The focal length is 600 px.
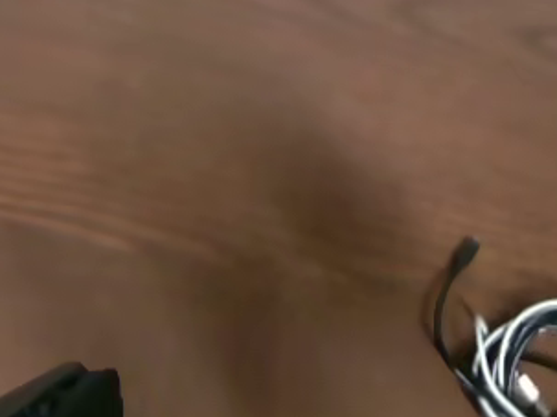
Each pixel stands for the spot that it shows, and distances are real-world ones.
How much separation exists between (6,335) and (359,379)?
19.3cm

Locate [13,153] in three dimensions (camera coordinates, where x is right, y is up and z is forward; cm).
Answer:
(-16.2, 3.5, 40.4)

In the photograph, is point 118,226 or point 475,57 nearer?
point 118,226

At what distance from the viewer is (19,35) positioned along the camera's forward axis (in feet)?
1.474

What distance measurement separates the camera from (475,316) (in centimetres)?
36.4

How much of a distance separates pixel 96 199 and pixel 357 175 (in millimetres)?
167

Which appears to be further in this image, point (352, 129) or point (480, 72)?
point (480, 72)

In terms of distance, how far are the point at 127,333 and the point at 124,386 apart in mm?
29

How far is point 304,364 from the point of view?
34.8 centimetres

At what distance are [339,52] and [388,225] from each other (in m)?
0.151

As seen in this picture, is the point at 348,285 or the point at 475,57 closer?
the point at 348,285

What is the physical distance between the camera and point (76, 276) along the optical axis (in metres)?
0.368

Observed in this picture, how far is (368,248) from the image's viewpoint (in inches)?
15.12

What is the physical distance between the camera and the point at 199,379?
34.3 cm

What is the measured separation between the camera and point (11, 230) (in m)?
0.380

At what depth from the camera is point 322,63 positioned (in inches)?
17.89

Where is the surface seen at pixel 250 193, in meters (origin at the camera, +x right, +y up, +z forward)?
(-0.016, 0.010, 0.399)
